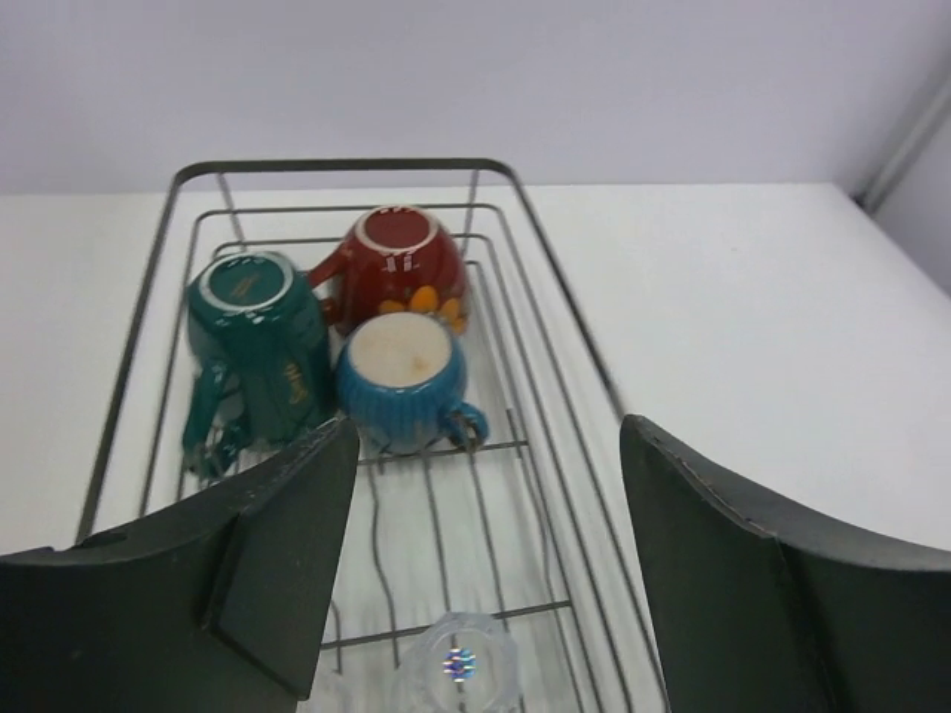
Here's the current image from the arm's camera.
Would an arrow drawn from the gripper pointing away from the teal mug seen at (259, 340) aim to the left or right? Right
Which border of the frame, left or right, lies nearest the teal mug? Left
